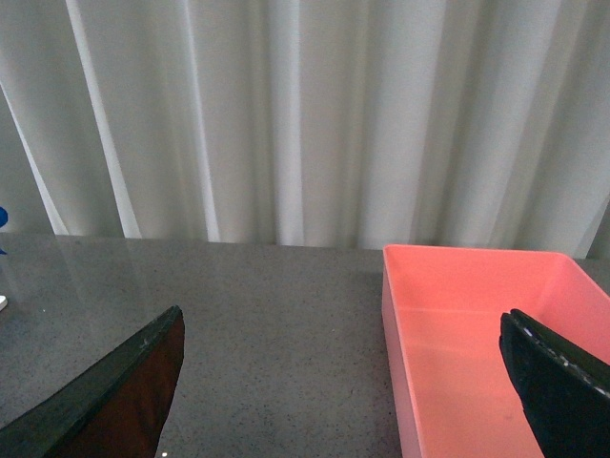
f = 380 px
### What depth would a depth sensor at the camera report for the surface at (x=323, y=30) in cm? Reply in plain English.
The picture puts the surface at (x=323, y=30) at a depth of 52.8 cm.

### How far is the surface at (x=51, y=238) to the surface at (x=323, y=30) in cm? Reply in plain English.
distance from the surface at (x=51, y=238) to the surface at (x=323, y=30) is roughly 63.5 cm

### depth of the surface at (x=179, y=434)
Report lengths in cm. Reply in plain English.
Looking through the camera, the surface at (x=179, y=434) is about 38.5 cm away.

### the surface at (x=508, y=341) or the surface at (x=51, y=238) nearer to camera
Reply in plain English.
Measured from the camera, the closer of the surface at (x=508, y=341) and the surface at (x=51, y=238) is the surface at (x=508, y=341).

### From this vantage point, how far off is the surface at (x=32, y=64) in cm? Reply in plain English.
The surface at (x=32, y=64) sits 59.6 cm from the camera.

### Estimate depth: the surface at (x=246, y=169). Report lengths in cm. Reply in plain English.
The range from the camera to the surface at (x=246, y=169) is 67.5 cm.

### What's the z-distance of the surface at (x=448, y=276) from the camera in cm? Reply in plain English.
In camera coordinates, the surface at (x=448, y=276) has a depth of 52.4 cm.

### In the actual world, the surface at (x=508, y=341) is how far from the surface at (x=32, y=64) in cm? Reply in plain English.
The straight-line distance between the surface at (x=508, y=341) and the surface at (x=32, y=64) is 75.6 cm.

